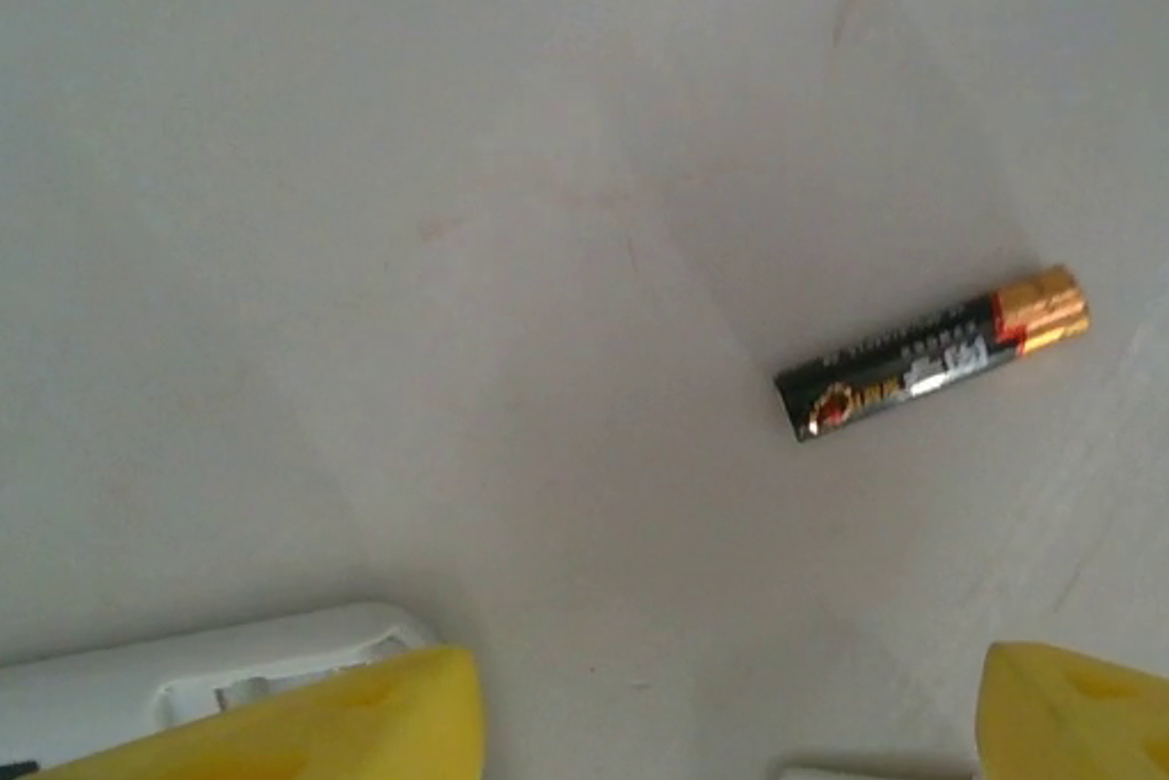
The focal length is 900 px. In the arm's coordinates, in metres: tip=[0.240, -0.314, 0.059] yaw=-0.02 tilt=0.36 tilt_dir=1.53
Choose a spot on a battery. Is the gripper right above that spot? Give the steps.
Battery: at (909, 362)
Spot straight below the gripper: (726, 566)
Gap right in the image ≈ 0.025 m
Gap up in the image ≈ 0.031 m
Image right, in the arm's axes = (cos(yaw), sin(yaw)) = (cos(-0.02), sin(-0.02)) = (1.000, -0.020)
Image up, in the arm's axes = (-sin(yaw), cos(yaw)) = (0.020, 1.000)
Move = gap right * image right + gap up * image up = 0.025 * (1.000, -0.020) + 0.031 * (0.020, 1.000) = (0.026, 0.030) m
New position = tip + move = (0.240, -0.314) + (0.026, 0.030) = (0.266, -0.284) m
Length of the move = sqrt(0.026^2 + 0.030^2) = 0.040 m
Lined up (within 0.02 m)? 0.040 >= 0.02, so no
